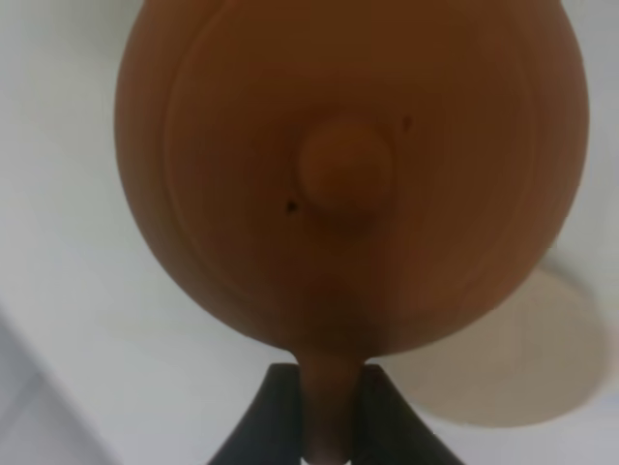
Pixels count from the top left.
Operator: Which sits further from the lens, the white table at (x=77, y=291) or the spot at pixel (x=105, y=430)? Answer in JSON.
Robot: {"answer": "spot at pixel (x=105, y=430)"}
